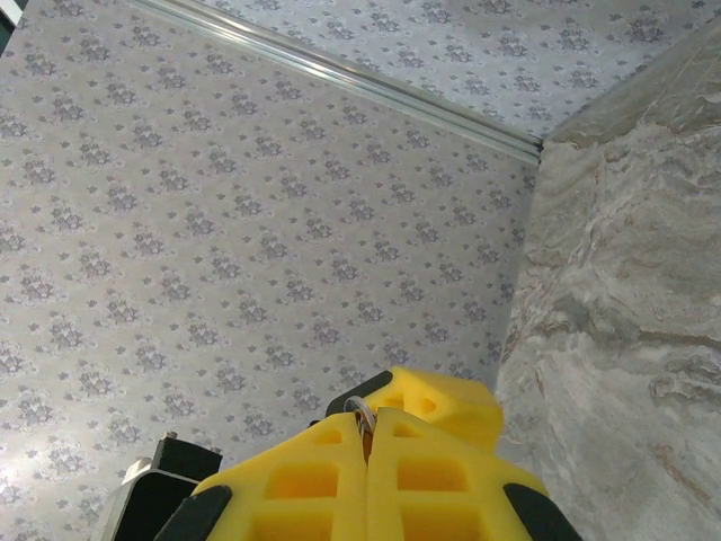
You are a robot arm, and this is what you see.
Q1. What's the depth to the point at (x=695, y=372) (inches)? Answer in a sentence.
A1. From the viewpoint of this photo, the point at (x=695, y=372) is 16.1 in away.

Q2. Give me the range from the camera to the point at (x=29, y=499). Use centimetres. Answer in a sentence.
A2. Along the camera's viewing axis, the point at (x=29, y=499) is 63.5 cm out.

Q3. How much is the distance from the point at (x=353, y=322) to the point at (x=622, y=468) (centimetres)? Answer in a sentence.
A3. The point at (x=622, y=468) lies at a distance from the point at (x=353, y=322) of about 44.7 cm.

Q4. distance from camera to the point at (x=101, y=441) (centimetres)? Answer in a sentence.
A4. The estimated depth of the point at (x=101, y=441) from the camera is 66.5 cm.

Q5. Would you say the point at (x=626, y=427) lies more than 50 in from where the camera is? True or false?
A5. false

